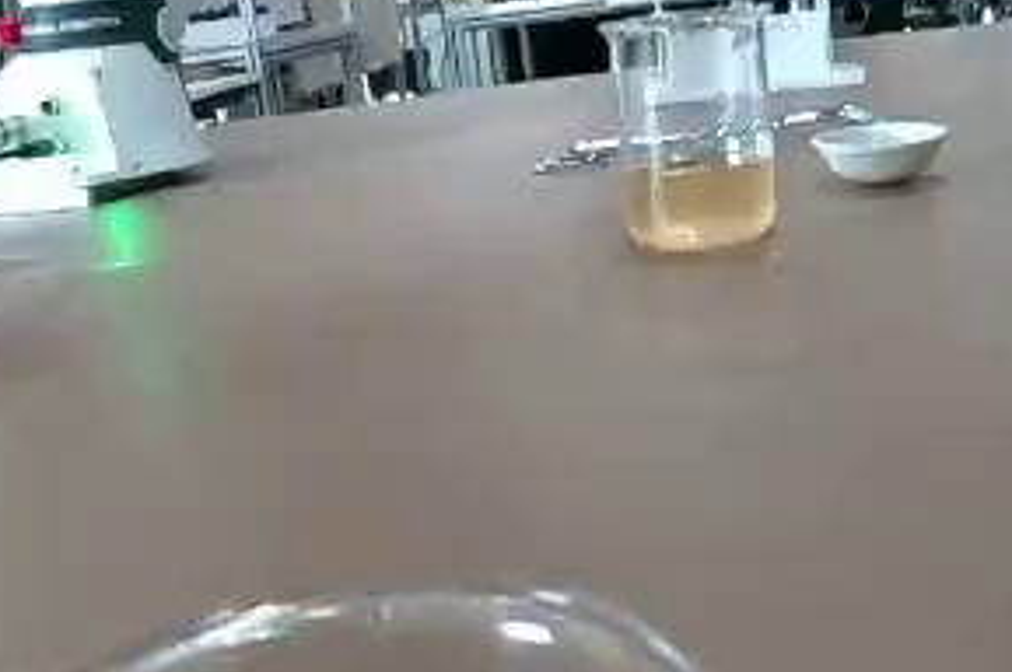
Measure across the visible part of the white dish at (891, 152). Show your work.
Physical size ≈ 5.8 cm
Opposite edges: (821, 154), (936, 154)
Size in the image = 936 - 821 = 115 px
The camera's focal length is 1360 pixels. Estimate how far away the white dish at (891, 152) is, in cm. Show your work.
Distance from the camera = focal length × physical size / size in the image = 1360 × 5.8 / 115 = 68.6 cm
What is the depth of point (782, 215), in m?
0.666
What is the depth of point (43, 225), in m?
0.996
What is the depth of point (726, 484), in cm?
34.2
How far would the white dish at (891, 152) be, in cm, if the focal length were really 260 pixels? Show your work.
Distance from the camera = focal length × physical size / size in the image = 260 × 5.8 / 115 = 13.1 cm
